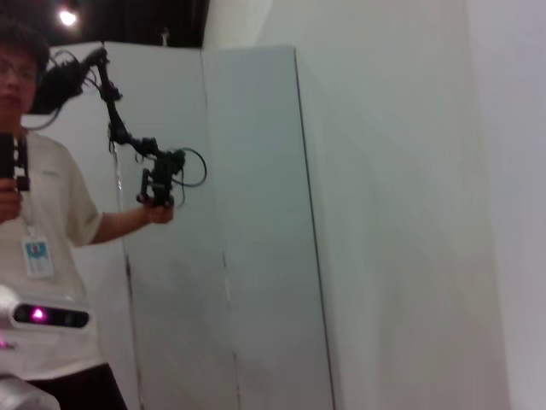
* **the surface at (473, 384) observed depth (metres):** 1.0
* **the surface at (310, 75) observed depth (metres):** 1.7
* **the surface at (39, 178) depth from viewpoint (metres):** 1.2
* **distance between the surface at (309, 349) and the surface at (473, 384) (metres):** 0.9
* **nearer the camera, the surface at (339, 153) or the surface at (360, 32):** surface at (360, 32)
